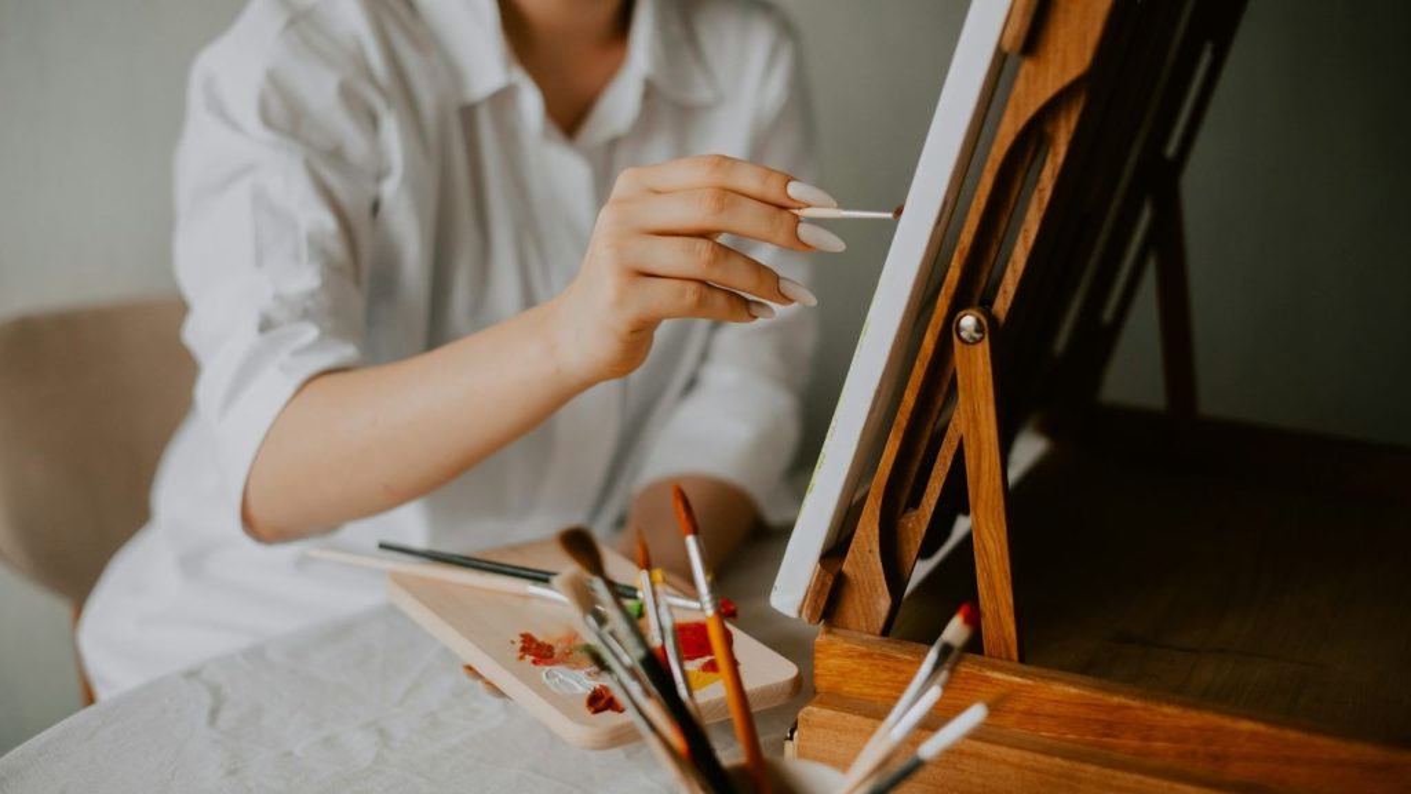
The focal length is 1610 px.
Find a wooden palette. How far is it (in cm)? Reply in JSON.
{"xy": [542, 618], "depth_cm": 95.1}
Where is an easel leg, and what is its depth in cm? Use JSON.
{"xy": [987, 483], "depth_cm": 79.7}
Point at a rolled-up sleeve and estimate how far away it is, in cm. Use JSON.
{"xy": [272, 228], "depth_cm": 108.4}
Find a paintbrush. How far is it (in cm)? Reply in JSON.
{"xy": [529, 572], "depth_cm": 98.6}
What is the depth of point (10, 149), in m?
1.496
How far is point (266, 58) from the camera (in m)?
1.119
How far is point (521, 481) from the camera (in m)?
1.313
